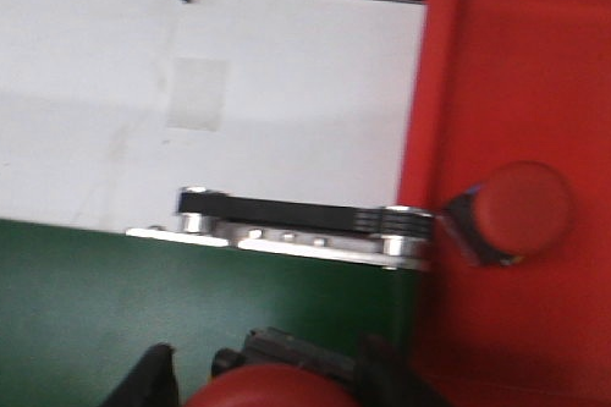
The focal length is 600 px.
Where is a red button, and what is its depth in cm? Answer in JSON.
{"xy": [522, 208], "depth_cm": 23.8}
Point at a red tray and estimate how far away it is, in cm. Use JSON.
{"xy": [538, 61], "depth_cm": 32.2}
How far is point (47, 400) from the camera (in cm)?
25.6
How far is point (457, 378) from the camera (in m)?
0.305
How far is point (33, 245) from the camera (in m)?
0.263
